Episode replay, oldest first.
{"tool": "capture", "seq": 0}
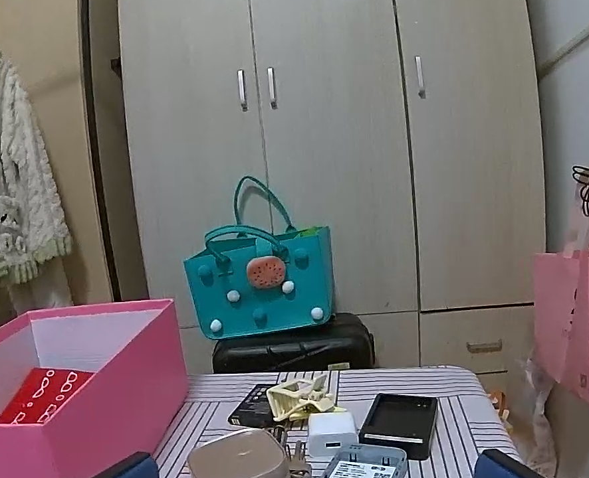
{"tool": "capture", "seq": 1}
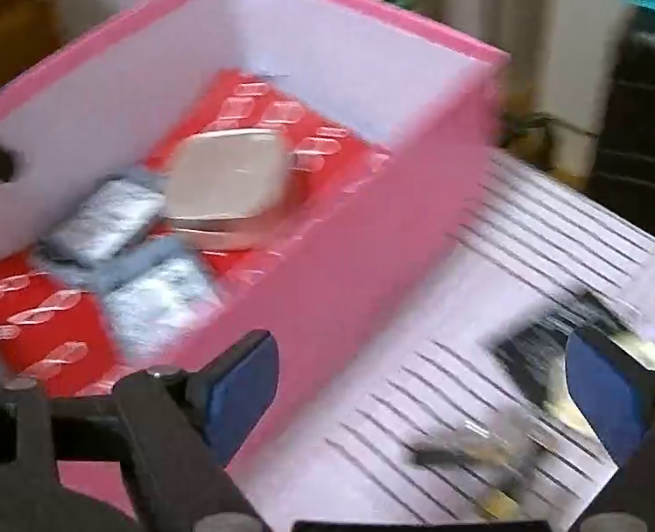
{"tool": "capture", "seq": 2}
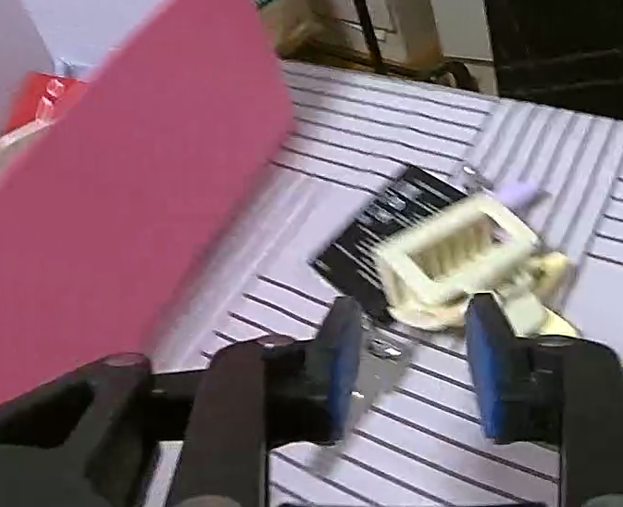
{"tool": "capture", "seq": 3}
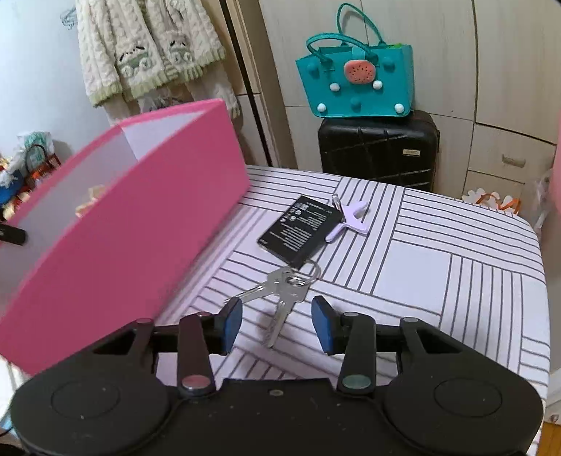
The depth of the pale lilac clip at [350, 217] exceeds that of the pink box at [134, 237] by 2 inches.
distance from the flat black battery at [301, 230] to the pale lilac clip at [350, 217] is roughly 2 inches
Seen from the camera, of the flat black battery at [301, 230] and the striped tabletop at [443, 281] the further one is the flat black battery.
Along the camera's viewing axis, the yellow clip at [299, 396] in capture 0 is 17 inches out.
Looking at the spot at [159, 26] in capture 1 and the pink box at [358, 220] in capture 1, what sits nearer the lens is the pink box at [358, 220] in capture 1.
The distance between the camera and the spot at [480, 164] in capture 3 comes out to 30 inches.
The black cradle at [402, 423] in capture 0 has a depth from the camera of 16 inches.
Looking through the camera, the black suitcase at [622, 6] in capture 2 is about 28 inches away.
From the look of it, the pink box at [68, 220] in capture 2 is 10 inches from the camera.
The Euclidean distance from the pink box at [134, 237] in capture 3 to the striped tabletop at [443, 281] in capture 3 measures 9 inches.
